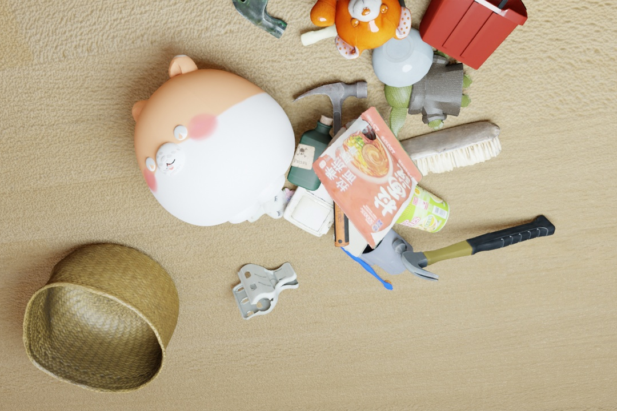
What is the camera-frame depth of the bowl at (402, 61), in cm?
88.3
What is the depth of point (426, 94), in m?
0.890
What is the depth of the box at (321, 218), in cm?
105.4
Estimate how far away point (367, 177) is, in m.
0.822
